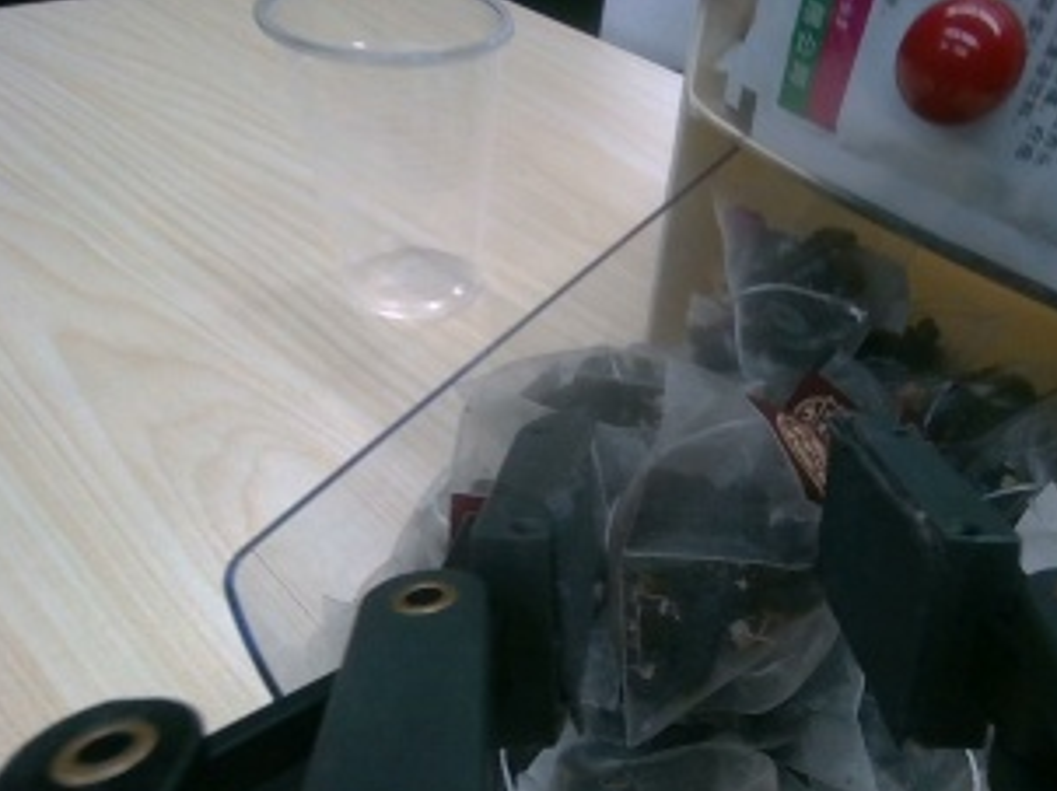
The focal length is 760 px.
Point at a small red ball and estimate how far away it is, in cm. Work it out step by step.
Pixel: (964, 50)
Edges: (897, 61), (1023, 61)
Size in the image = 1023 - 897 = 126 px
True size ≈ 1.7 cm
Distance from the camera = focal length · true size / size in the image = 760 · 1.7 / 126 = 10.3 cm
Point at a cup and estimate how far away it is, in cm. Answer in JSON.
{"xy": [397, 54], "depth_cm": 19.1}
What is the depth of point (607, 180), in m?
0.357
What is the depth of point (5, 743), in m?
0.156
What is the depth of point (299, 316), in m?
0.261
